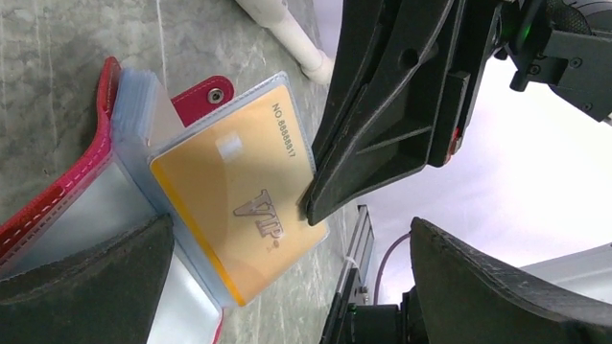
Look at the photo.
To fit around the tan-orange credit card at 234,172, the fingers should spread 0.056 m.
